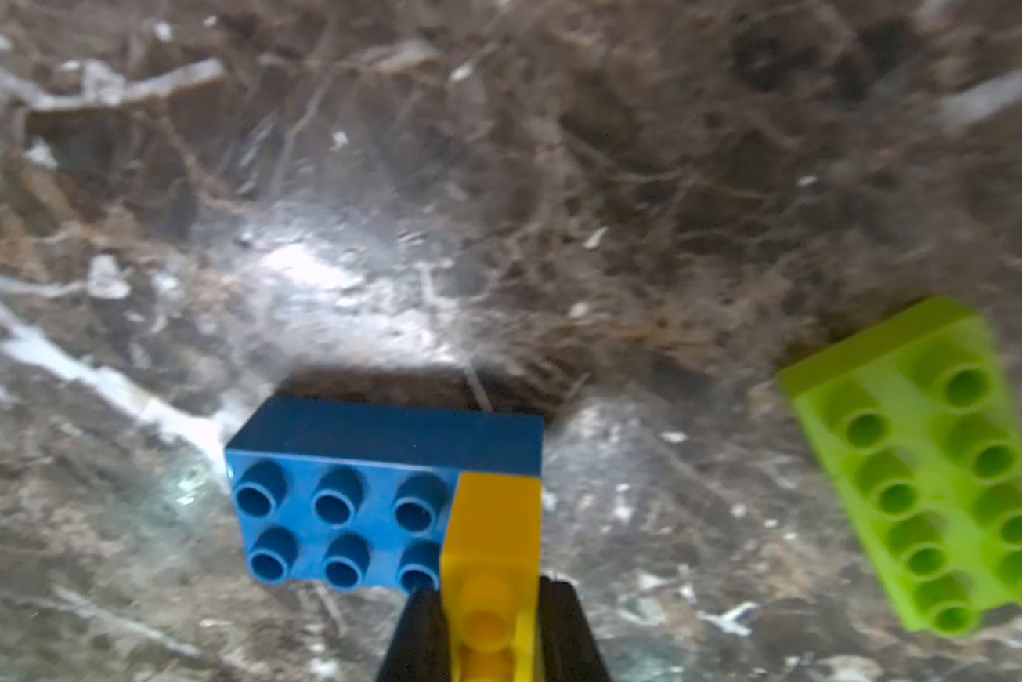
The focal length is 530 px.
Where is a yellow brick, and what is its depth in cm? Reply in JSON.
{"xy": [491, 547], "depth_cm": 8.5}
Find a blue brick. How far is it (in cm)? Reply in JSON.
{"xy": [340, 473], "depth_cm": 10.4}
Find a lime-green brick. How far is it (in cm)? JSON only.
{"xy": [904, 407], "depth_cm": 9.5}
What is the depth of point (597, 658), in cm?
7.4
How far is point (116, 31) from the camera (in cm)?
9.7
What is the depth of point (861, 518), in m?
0.104
